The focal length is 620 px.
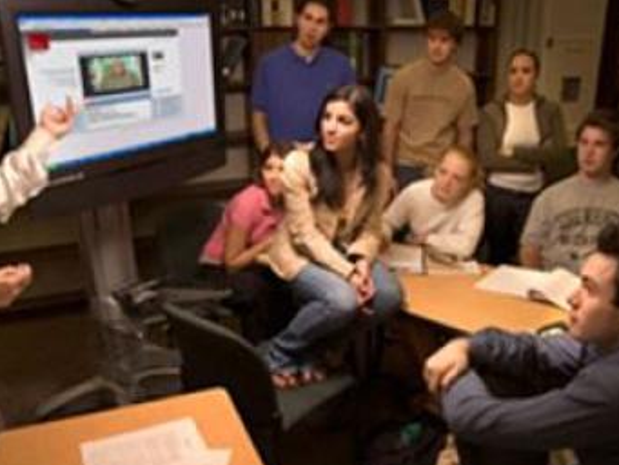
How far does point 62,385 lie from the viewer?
2940 millimetres

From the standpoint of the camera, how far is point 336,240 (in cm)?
246

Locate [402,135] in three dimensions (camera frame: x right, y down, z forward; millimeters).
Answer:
(493, -508, 3251)

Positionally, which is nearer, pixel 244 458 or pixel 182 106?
pixel 244 458

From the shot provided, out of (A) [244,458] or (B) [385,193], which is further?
(B) [385,193]

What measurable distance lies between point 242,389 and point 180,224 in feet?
3.48

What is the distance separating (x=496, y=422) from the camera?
1230 mm

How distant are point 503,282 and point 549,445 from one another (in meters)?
1.04

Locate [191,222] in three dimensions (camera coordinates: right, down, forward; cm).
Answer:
(-49, -4, 263)

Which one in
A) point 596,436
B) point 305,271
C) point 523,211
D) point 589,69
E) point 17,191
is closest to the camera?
point 596,436

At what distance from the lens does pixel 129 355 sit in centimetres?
255

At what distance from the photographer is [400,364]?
3058 mm

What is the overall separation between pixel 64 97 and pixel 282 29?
2.09 metres

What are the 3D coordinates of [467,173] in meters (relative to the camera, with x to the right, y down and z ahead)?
(0.65, -0.24, 2.50)

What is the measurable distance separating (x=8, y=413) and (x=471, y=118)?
2606 millimetres

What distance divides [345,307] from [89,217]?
106 centimetres

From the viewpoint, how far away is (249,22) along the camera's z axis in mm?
3739

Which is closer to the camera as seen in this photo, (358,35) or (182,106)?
(182,106)

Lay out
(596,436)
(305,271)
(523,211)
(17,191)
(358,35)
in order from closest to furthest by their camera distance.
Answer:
(596,436) < (17,191) < (305,271) < (523,211) < (358,35)

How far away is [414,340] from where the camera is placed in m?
2.42

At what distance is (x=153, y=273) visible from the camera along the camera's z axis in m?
3.53

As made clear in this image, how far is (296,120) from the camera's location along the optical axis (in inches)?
123

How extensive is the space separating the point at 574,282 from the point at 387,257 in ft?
2.36
